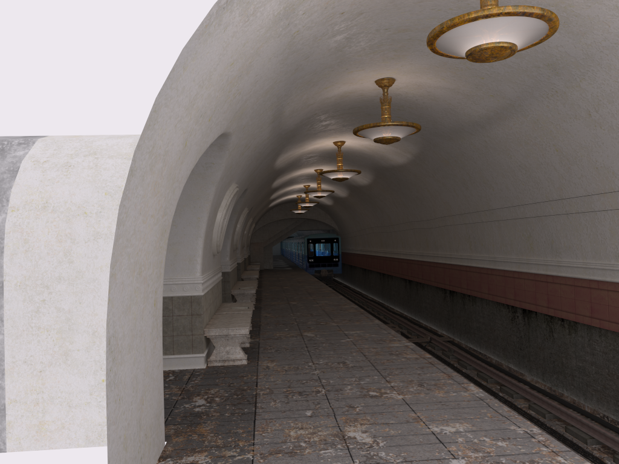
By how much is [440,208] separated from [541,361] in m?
4.99

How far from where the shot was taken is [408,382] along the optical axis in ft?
20.1

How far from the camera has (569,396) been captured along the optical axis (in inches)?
340

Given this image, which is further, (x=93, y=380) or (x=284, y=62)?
(x=284, y=62)

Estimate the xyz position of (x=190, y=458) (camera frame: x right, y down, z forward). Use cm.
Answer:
(-92, 175, 413)

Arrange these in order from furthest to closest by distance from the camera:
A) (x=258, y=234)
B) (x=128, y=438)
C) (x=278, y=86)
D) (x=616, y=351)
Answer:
(x=258, y=234) → (x=616, y=351) → (x=278, y=86) → (x=128, y=438)

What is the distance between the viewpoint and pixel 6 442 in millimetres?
4383

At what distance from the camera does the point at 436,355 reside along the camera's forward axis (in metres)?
12.6

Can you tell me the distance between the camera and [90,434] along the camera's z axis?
14.6ft

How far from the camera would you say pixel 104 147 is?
5.09 meters

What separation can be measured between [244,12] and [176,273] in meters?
4.42

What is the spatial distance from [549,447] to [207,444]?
271 cm

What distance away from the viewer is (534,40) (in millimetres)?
4266

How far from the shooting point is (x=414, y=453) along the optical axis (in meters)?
4.11

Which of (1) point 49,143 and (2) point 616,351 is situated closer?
(1) point 49,143

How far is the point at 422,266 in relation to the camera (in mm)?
16111

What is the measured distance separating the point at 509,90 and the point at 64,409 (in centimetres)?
648

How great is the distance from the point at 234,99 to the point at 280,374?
3.48 metres

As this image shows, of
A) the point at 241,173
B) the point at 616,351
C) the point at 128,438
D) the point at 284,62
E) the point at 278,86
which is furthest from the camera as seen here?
the point at 241,173

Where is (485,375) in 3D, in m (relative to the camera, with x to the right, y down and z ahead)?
(3.27, 2.67, 9.98)

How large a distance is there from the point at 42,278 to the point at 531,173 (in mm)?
7288

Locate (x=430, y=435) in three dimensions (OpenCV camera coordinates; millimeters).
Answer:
(1012, 1698, 4474)

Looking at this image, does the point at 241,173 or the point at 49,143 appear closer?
the point at 49,143
